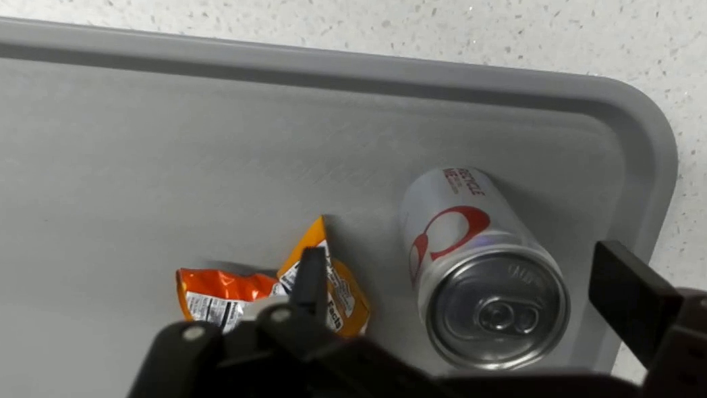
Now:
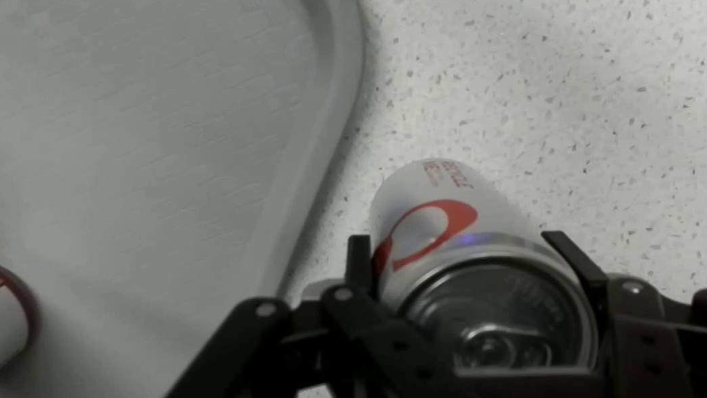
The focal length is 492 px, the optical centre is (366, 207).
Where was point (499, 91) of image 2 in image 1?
out of view
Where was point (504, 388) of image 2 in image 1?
on the gripper
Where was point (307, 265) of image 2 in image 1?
hidden
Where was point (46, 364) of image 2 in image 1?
out of view
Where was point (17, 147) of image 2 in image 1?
hidden
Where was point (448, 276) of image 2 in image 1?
moved
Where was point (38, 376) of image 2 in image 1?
out of view
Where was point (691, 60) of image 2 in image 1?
out of view
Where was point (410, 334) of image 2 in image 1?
on the gripper
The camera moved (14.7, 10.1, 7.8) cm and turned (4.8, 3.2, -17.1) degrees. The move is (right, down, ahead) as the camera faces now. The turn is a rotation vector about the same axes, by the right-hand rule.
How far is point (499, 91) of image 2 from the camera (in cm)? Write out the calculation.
Match in image 1: out of view, so can't triangulate
Depth by eye ≈ 20.8 cm
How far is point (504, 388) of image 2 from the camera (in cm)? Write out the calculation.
Match in image 1: it moves with the camera, so can't triangulate
Depth by eye ≈ 9.0 cm
